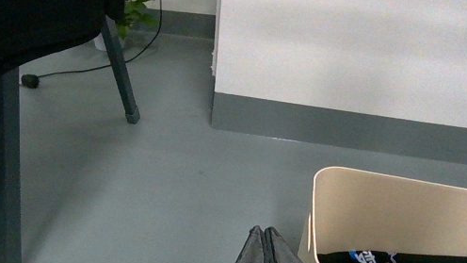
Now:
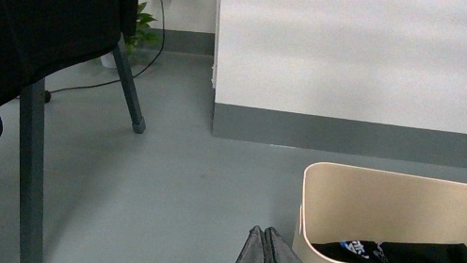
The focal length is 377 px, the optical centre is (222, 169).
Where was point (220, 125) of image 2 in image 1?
[220, 116]
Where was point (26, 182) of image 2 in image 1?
out of view
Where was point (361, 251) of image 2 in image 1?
[371, 262]
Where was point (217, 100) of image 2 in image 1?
[217, 89]
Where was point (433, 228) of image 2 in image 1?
[453, 240]
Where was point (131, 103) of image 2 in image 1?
[123, 91]
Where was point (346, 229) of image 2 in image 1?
[357, 238]
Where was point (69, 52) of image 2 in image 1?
[40, 40]
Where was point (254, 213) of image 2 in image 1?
[256, 216]
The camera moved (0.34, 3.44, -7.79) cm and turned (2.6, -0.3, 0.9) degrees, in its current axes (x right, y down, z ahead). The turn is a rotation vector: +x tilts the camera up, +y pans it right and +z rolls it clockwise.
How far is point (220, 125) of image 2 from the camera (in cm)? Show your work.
In image 1: (220, 116)
Lens distortion: small
Without the rotation = (220, 116) rotated by (-2.6, 0.3, -0.9) degrees = (221, 133)
Disparity in y = 133 - 125 = 8 px, too small to triangulate
Depth by eye: about 120.1 cm
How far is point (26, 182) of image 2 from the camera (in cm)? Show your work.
In image 1: out of view, so can't triangulate
Depth by eye: about 64.1 cm
